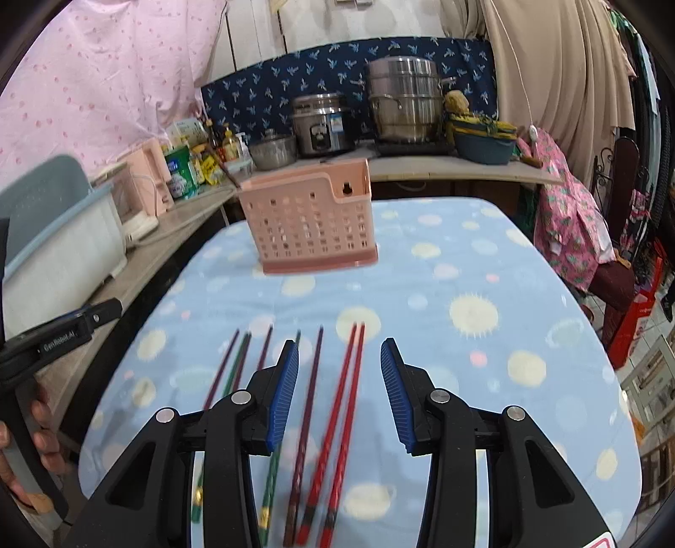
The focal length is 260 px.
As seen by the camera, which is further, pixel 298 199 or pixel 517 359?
pixel 298 199

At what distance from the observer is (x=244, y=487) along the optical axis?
0.146ft

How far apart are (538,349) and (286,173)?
0.415 m

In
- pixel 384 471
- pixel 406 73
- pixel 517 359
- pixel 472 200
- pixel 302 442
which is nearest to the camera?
pixel 384 471

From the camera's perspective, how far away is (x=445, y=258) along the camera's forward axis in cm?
37.1

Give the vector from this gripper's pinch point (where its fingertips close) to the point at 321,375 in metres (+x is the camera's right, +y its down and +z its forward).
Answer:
(-0.019, 0.057, 0.126)

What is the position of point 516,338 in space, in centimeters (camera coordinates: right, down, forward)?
(19.7, 6.1, 23.8)

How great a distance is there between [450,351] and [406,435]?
0.674 feet

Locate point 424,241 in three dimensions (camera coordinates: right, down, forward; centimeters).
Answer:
(14.3, -7.0, 41.8)

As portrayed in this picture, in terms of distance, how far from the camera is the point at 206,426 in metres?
0.065

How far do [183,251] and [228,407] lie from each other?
2.100ft

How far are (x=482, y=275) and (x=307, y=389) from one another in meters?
0.273

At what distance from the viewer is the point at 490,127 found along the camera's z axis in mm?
581

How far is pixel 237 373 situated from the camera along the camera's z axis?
269mm

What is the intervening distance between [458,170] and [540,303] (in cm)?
52.1

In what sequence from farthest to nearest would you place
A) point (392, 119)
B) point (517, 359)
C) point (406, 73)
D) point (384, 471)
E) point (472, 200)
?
point (392, 119)
point (406, 73)
point (472, 200)
point (517, 359)
point (384, 471)

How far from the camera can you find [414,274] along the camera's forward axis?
0.356 meters

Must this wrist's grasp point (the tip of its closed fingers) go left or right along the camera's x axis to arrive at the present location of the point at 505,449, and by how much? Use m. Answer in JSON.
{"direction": "right", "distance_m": 0.046}

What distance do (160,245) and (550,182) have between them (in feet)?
3.571

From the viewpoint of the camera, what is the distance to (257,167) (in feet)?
3.010

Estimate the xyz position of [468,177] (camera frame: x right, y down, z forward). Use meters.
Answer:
(0.366, -0.298, 0.630)

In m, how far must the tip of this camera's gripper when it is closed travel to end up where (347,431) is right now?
0.118

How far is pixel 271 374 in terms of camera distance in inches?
3.64

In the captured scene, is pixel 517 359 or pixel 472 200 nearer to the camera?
pixel 517 359

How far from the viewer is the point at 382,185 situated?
28.11 inches

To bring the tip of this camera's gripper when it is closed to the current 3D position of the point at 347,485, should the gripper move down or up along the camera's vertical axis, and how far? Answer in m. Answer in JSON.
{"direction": "down", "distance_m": 0.126}

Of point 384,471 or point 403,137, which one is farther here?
point 403,137
